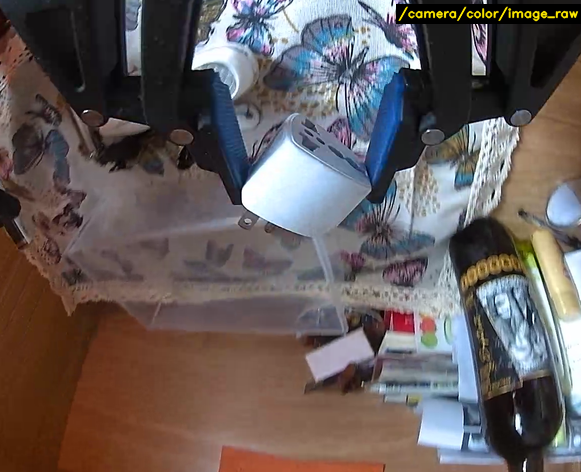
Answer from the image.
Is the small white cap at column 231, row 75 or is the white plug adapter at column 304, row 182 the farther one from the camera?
the small white cap
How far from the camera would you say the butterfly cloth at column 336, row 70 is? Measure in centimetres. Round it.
18 centimeters
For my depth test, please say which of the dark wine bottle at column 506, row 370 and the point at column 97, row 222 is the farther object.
the point at column 97, row 222
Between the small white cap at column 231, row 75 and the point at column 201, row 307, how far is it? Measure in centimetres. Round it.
29 centimeters
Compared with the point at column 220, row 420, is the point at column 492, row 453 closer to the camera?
yes
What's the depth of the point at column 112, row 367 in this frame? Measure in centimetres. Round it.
43 centimeters
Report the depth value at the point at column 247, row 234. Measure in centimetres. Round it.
31 centimeters
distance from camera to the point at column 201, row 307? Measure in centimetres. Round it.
37 centimeters
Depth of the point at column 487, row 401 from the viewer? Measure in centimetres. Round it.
16 centimeters
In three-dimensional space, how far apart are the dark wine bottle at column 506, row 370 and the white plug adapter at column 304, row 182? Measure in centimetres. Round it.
19 centimeters
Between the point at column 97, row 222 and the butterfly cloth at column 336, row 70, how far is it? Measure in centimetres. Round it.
26 centimeters
